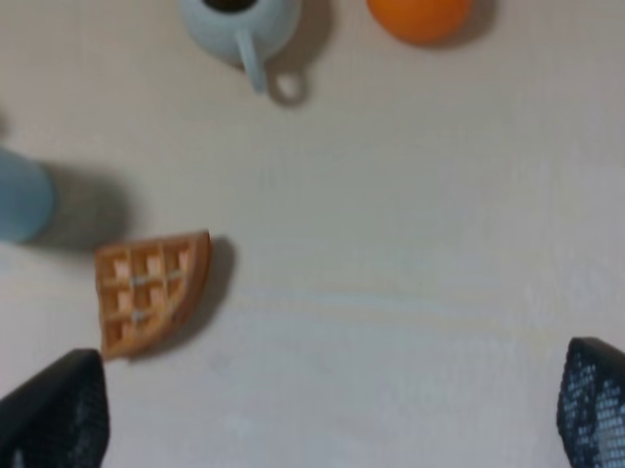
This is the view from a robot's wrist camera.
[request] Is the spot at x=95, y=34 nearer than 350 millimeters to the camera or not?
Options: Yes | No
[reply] No
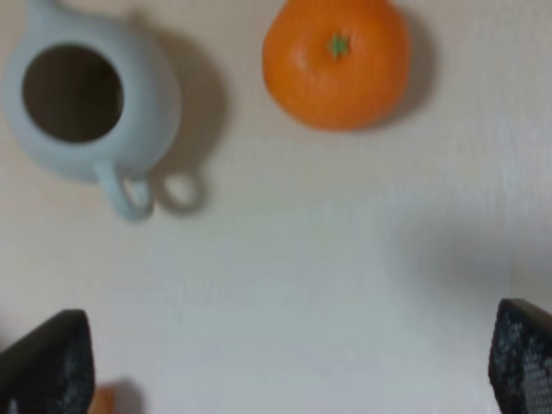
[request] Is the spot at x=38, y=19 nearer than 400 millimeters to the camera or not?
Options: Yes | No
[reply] Yes
